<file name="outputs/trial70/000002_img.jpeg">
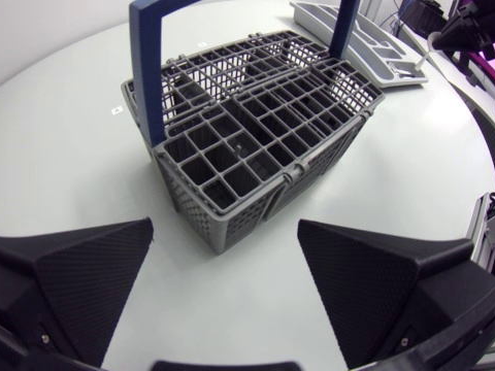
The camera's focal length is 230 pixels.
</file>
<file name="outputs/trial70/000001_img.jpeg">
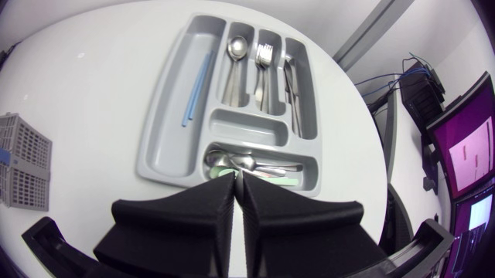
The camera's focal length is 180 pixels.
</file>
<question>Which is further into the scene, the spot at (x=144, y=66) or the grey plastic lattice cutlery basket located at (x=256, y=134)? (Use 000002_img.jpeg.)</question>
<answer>The grey plastic lattice cutlery basket located at (x=256, y=134).</answer>
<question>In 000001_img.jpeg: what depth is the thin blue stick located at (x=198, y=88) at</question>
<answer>About 31.0 centimeters.</answer>
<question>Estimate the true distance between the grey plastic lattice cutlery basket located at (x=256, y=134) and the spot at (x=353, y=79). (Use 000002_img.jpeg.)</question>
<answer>About 13.6 centimeters.</answer>
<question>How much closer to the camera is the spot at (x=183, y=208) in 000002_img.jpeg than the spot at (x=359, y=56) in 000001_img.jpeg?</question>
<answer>21.9 centimeters.</answer>
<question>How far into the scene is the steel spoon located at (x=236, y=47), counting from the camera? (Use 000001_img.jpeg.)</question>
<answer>About 35.9 centimeters.</answer>
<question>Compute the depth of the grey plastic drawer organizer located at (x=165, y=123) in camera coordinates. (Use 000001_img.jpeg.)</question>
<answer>About 27.2 centimeters.</answer>
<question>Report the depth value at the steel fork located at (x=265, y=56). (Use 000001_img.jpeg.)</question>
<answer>About 37.4 centimeters.</answer>
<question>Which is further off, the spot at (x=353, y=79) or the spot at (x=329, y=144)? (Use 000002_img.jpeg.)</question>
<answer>The spot at (x=353, y=79).</answer>
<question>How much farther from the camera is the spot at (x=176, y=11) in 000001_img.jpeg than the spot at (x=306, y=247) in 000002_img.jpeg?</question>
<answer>29.4 centimeters.</answer>
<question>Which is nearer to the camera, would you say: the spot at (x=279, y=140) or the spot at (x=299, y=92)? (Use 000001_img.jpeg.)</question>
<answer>The spot at (x=279, y=140).</answer>
